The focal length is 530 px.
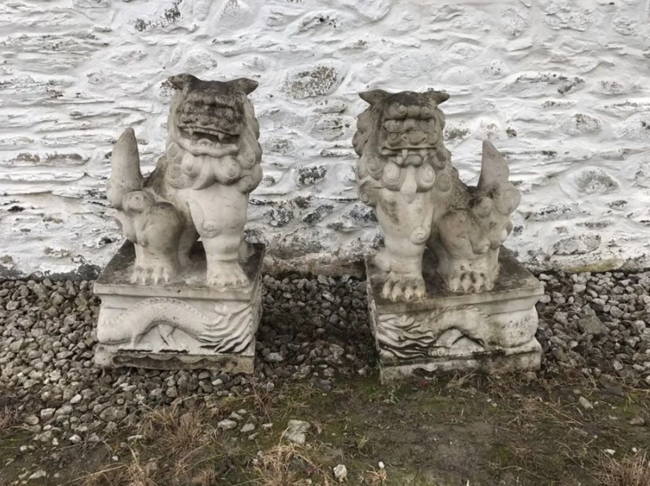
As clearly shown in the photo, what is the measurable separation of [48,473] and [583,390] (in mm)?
2141

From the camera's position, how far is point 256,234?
324 centimetres

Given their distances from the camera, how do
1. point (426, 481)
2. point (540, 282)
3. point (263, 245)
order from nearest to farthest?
point (426, 481)
point (540, 282)
point (263, 245)

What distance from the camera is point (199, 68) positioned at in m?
2.88

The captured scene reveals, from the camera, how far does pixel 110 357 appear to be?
93.1 inches

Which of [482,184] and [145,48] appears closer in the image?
[482,184]

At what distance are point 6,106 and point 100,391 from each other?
1738 mm

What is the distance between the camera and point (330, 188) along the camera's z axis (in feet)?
10.3

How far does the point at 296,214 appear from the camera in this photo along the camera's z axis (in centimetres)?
320

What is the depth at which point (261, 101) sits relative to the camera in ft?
9.75

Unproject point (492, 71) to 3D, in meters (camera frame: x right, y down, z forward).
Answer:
(0.93, -0.96, 2.93)

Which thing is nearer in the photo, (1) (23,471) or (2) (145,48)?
(1) (23,471)

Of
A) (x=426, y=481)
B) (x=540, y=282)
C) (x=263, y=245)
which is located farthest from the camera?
(x=263, y=245)

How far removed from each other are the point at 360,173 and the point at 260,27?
4.13ft

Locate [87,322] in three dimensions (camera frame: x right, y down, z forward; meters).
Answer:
(-1.27, 0.43, 2.82)

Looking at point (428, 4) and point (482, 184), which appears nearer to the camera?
point (482, 184)

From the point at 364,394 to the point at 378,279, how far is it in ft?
1.67

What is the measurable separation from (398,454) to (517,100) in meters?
2.09

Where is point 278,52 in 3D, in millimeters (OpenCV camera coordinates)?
(-253, -1044, 2875)

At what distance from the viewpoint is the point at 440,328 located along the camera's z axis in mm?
2254

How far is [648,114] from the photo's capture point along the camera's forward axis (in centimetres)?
303

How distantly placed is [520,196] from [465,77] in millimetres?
1074

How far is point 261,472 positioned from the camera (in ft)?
5.99
